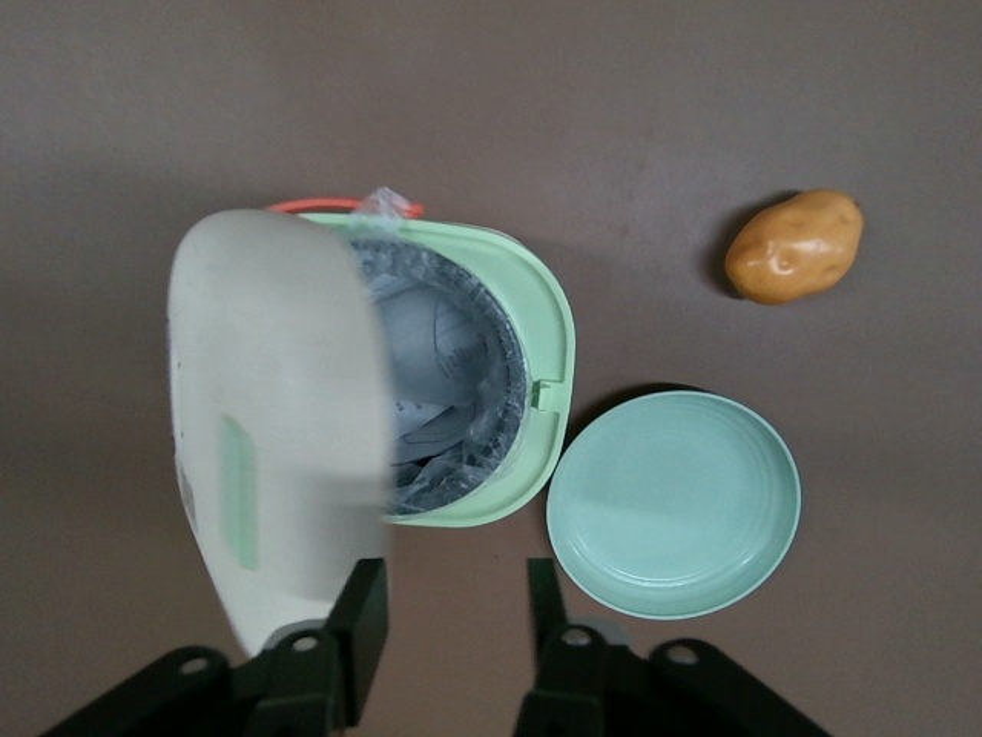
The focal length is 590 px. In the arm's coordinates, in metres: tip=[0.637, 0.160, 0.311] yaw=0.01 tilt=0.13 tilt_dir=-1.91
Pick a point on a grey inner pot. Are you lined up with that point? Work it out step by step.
Grey inner pot: at (445, 384)
Spot straight below the gripper: (490, 410)
Gap right in the picture ≈ -0.023 m
Gap up in the picture ≈ 0.011 m
Picture right, in the arm's axes = (cos(yaw), sin(yaw)) = (cos(0.01), sin(0.01)) = (1.000, 0.010)
Picture up, in the arm's axes = (-sin(yaw), cos(yaw)) = (-0.010, 1.000)
Move = gap right * picture right + gap up * picture up = -0.023 * (1.000, 0.010) + 0.011 * (-0.010, 1.000) = (-0.023, 0.011) m
Target = tip + move = (0.637, 0.160) + (-0.023, 0.011) = (0.614, 0.171) m
Length of the move = sqrt((-0.023)^2 + 0.011^2) = 0.025 m
Lined up (within 0.02 m)? 0.025 >= 0.02, so no
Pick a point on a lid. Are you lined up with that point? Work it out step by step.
Lid: at (276, 446)
Spot straight below the gripper: (490, 410)
Gap right in the picture ≈ -0.060 m
Gap up in the picture ≈ 0.023 m (as if seen from straight overhead; perspective puts the point's pixel below the landing spot)
Picture right, in the arm's axes = (cos(yaw), sin(yaw)) = (cos(0.01), sin(0.01)) = (1.000, 0.010)
Picture up, in the arm's axes = (-sin(yaw), cos(yaw)) = (-0.010, 1.000)
Move = gap right * picture right + gap up * picture up = -0.060 * (1.000, 0.010) + 0.023 * (-0.010, 1.000) = (-0.060, 0.022) m
Target = tip + move = (0.637, 0.160) + (-0.060, 0.022) = (0.577, 0.182) m
Length of the move = sqrt((-0.060)^2 + 0.022^2) = 0.064 m
Lined up (within 0.02 m)? 0.064 >= 0.02, so no
